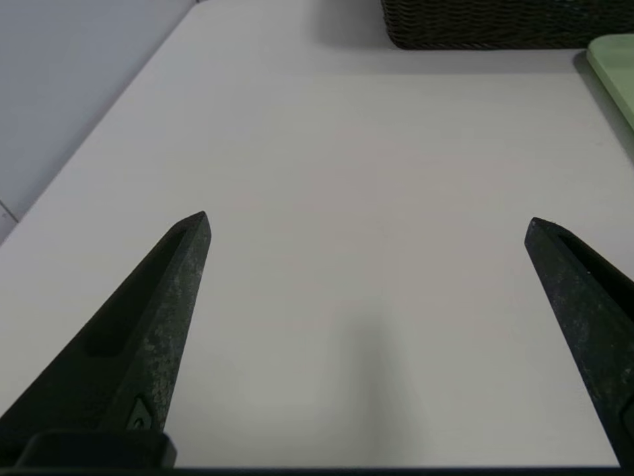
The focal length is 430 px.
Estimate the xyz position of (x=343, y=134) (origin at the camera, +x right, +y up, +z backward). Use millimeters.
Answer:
(21, 80, -332)

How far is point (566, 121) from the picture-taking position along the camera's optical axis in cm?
31.7

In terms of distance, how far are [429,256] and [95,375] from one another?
19.9 centimetres

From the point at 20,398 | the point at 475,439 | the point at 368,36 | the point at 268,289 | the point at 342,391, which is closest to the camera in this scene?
the point at 20,398

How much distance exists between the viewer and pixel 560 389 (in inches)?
7.26

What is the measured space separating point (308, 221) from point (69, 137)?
0.734 ft

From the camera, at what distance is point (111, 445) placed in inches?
2.34

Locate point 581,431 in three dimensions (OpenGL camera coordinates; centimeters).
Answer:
(11.1, -8.1, -17.1)

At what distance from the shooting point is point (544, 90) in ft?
1.148

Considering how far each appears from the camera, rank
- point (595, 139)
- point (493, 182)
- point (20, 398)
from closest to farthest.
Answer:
point (20, 398) < point (493, 182) < point (595, 139)

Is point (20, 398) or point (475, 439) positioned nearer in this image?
point (20, 398)

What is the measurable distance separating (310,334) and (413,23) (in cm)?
31.7

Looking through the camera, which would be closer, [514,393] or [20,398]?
[20,398]

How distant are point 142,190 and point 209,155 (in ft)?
0.181

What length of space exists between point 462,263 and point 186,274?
174 mm

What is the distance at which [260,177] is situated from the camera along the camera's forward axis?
30.5 centimetres

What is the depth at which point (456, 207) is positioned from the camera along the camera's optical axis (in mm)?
267

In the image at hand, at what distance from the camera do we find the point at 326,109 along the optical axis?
1.180 feet

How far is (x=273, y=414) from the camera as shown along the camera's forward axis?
0.191 m

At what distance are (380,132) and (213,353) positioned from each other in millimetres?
206

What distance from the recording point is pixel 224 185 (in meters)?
0.304

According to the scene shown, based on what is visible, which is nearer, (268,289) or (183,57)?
(268,289)

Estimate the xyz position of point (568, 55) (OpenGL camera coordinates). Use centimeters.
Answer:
(23.5, 17.1, -38.7)
